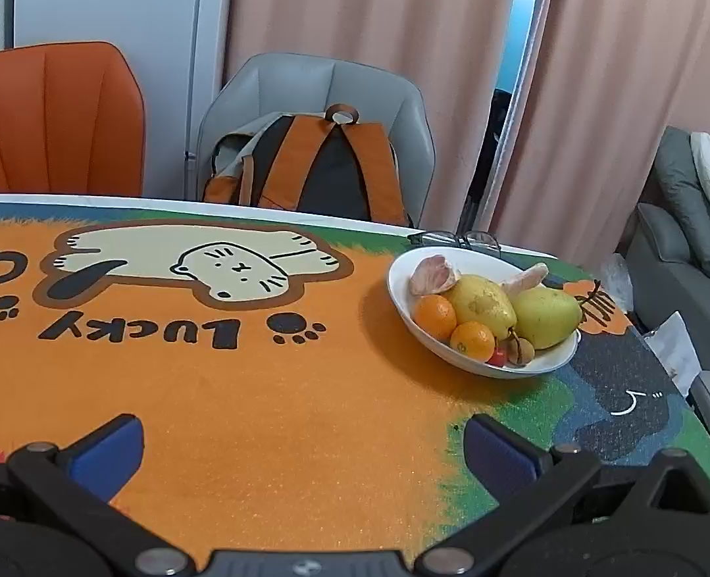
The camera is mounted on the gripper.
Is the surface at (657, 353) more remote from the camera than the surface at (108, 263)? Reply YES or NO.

YES

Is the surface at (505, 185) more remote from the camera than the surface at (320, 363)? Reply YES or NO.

YES

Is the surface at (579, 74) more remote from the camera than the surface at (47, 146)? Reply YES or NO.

YES

